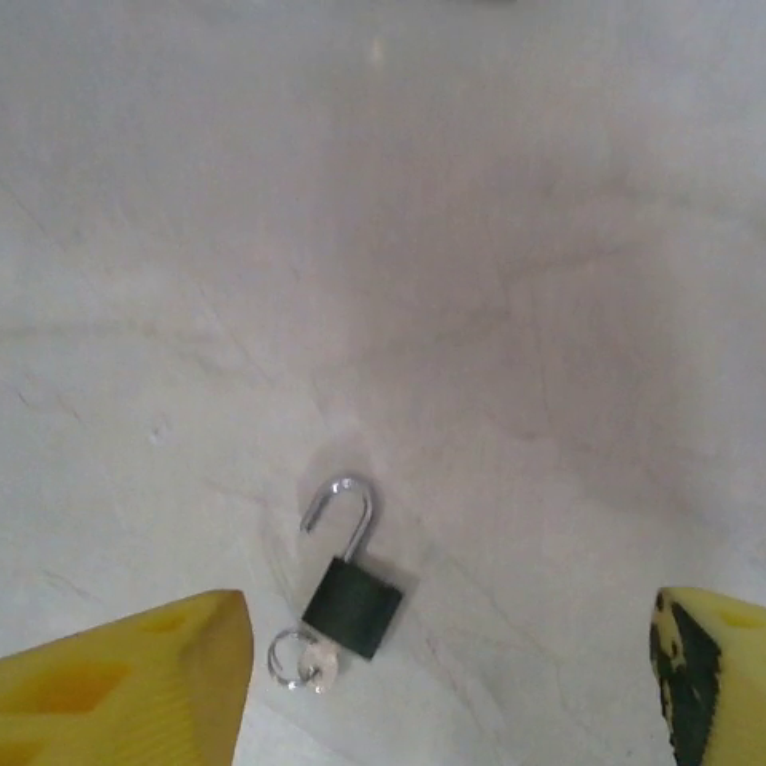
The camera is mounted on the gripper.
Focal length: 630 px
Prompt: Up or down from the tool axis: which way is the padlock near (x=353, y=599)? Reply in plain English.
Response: It's down in the gripper's frame.

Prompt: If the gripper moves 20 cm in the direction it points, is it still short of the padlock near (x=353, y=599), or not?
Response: no

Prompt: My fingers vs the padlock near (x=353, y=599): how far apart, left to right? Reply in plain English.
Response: Just about 3.5 cm to the left.

